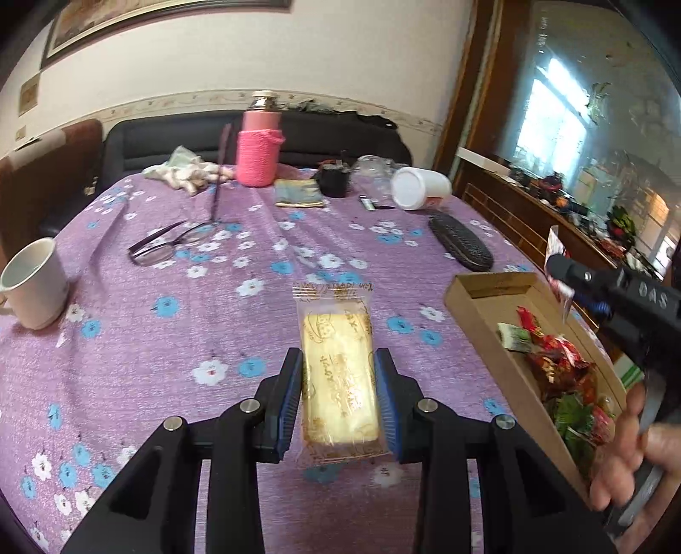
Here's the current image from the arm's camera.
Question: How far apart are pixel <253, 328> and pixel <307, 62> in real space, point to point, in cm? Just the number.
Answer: 162.7

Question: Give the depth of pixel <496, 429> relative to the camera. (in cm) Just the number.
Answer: 6.1

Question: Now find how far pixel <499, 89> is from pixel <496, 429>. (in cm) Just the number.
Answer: 168.7

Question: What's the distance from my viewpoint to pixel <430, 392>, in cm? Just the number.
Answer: 19.0

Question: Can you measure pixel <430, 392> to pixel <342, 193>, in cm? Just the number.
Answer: 39.4

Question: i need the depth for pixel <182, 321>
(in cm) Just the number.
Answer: 19.8

